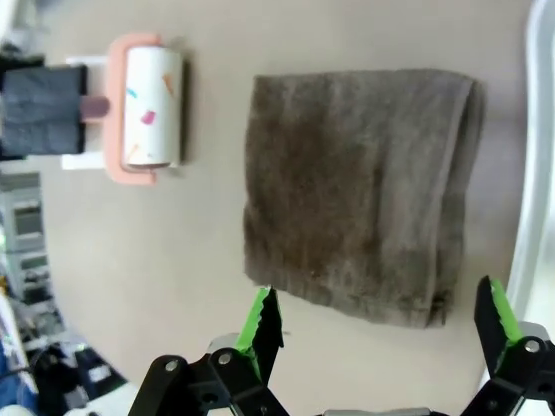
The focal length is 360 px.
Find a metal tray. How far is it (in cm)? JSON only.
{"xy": [535, 136], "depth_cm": 15.5}
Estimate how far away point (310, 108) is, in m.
0.239
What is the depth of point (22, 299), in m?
1.442
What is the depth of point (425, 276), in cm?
19.9
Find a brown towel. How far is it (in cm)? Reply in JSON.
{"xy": [360, 186], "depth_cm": 22.1}
